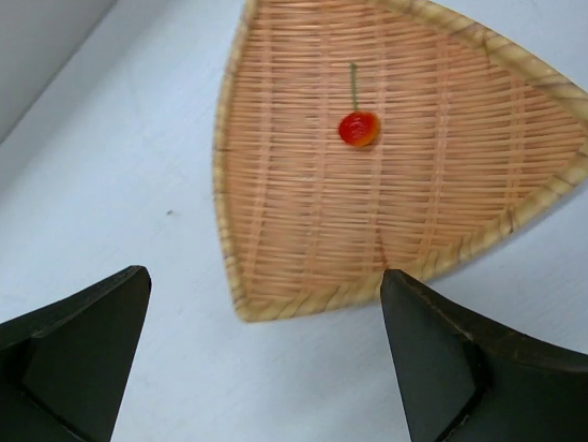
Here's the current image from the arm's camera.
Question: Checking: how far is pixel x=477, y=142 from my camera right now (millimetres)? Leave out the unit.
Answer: 246

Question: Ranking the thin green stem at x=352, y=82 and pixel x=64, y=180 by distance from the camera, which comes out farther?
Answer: pixel x=64, y=180

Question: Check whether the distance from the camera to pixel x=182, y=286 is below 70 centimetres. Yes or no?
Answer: Yes

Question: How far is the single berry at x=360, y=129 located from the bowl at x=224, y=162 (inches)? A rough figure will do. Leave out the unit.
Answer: 4

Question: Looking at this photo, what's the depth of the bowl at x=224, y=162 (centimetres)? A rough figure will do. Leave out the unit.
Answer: 29

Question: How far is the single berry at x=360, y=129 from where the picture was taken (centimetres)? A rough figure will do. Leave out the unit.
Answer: 27

